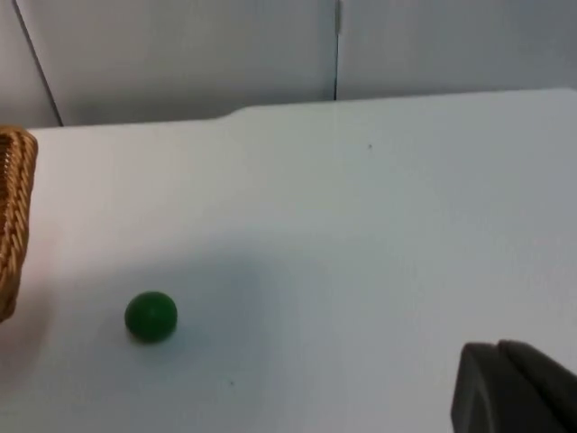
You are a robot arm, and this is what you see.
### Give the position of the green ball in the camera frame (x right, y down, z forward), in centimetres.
-11.3, 6.9, 45.7

